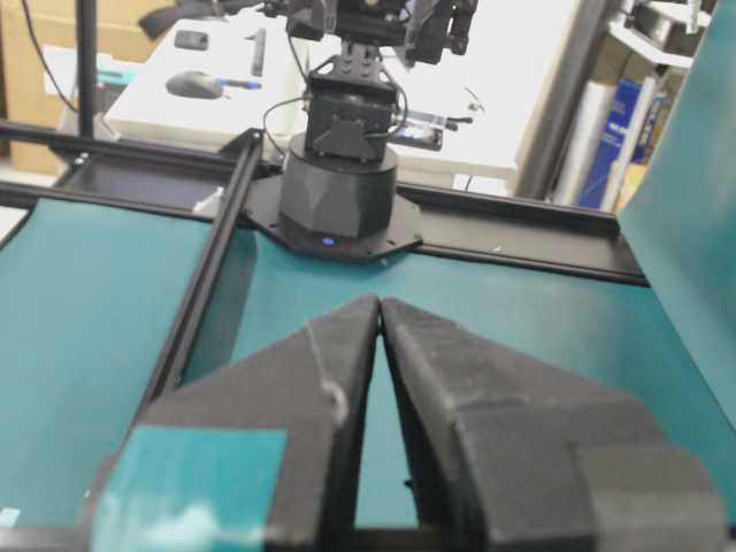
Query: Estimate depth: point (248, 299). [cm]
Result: 71.0
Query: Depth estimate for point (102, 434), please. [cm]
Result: 52.5
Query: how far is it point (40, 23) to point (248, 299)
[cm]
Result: 204.3
